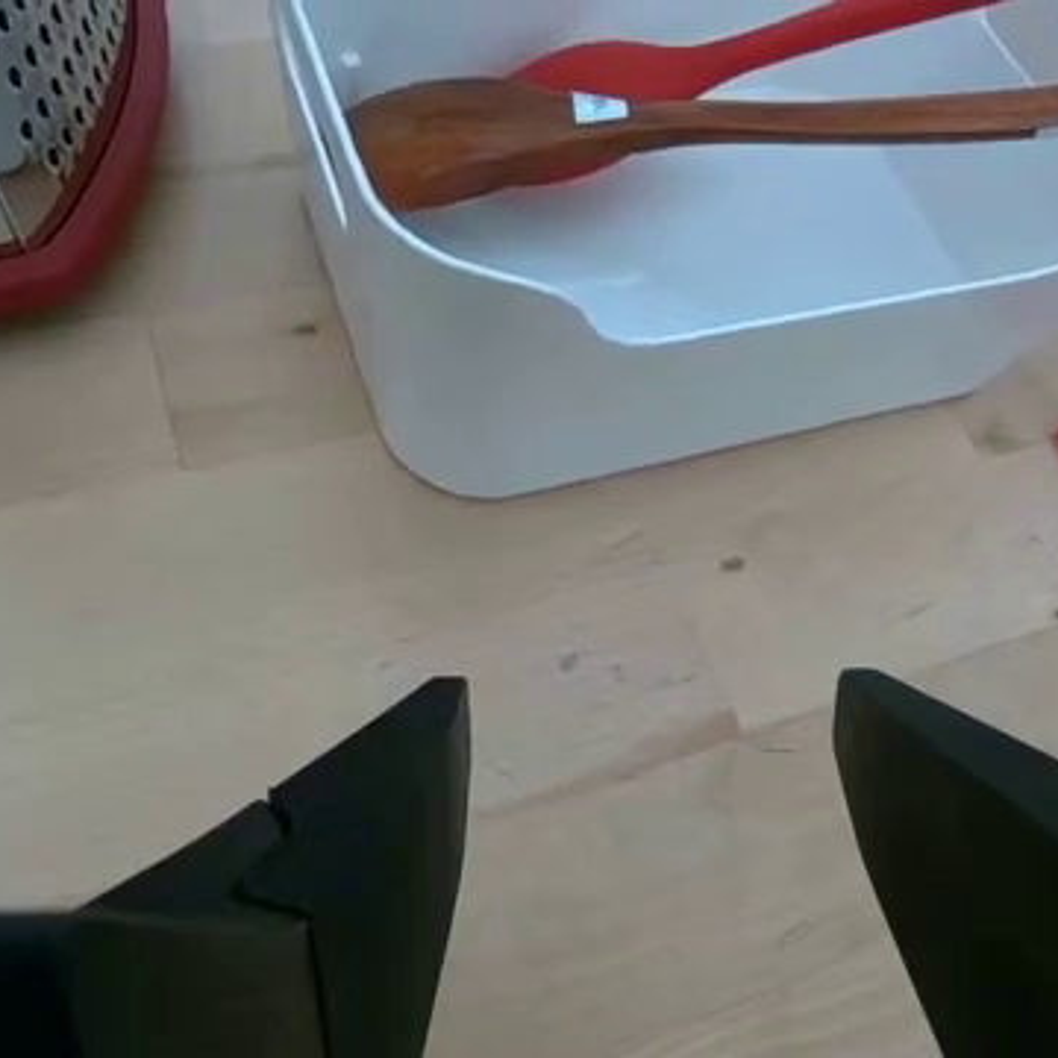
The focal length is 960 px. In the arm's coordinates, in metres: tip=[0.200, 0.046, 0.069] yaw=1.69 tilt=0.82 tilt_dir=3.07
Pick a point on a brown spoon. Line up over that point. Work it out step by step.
Brown spoon: at (789, 124)
Where the gripper would land: (522, 827)
Error right in the picture ≈ 0.053 m
Error up in the picture ≈ 0.154 m
Picture right, in the arm's axes = (cos(yaw), sin(yaw)) = (cos(1.69), sin(1.69)) = (-0.119, 0.993)
Picture up, in the arm's axes = (-sin(yaw), cos(yaw)) = (-0.993, -0.119)
Move = error right * picture right + error up * picture up = 0.053 * (-0.119, 0.993) + 0.154 * (-0.993, -0.119) = (-0.159, 0.034) m
Target = tip + move = (0.200, 0.046) + (-0.159, 0.034) = (0.041, 0.080) m
Length of the move = sqrt((-0.159)^2 + 0.034^2) = 0.163 m
Lined up before moving (within 0.02 m)? 0.163 >= 0.02, so no
